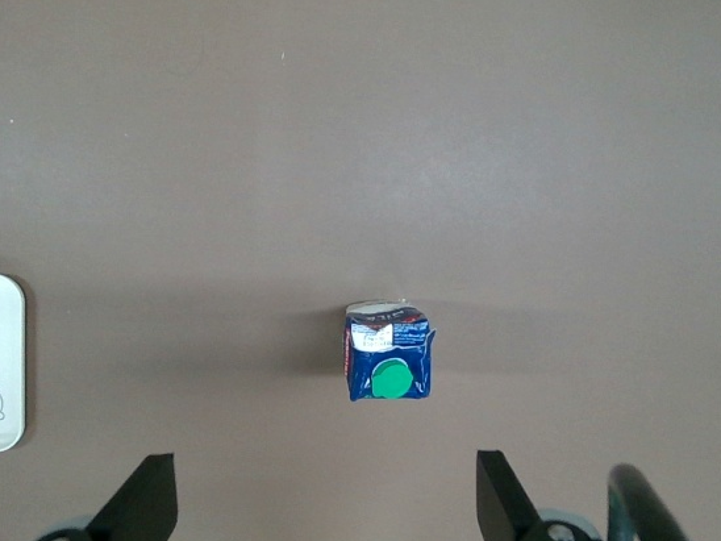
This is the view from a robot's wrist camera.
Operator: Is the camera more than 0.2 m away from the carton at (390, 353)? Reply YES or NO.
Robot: YES
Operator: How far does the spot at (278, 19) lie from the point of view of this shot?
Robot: 0.580 m
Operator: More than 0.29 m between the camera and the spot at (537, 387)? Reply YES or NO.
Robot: YES
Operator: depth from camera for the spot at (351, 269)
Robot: 0.607 m
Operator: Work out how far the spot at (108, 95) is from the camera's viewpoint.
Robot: 0.589 m
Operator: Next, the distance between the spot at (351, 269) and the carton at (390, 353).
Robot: 0.210 m
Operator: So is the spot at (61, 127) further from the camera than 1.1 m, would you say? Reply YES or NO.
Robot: NO
